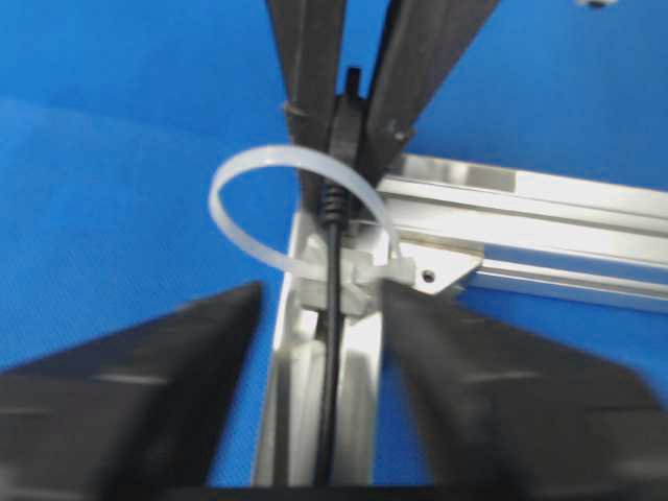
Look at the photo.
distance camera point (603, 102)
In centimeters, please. It's 25.3 cm away.
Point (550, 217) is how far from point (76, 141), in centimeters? approx 15.8 cm
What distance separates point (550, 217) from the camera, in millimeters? Somewhere near 196 mm.
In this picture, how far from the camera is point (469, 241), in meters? Approximately 0.192 m.
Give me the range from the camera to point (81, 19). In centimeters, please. I'd estimate 26.2 cm.
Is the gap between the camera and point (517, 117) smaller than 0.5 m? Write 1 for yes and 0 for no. 1
